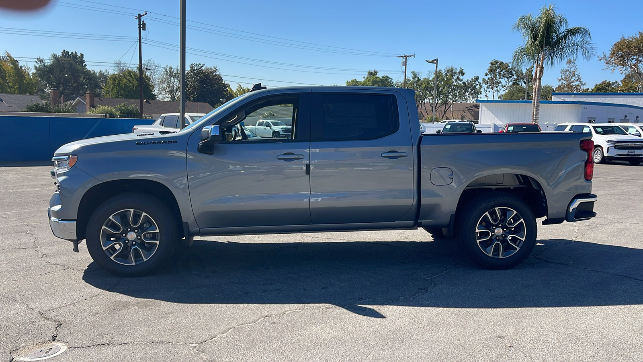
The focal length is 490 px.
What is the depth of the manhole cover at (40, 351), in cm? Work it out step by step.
Opposite edges: (13, 357), (67, 346)
True size ≈ 41.0 cm
Size in the image = √((67 − 13)² + (357 − 346)²) = 55 px
Distance from the camera = focal length × true size / size in the image = 490 × 41.0 / 55 = 365.3 cm
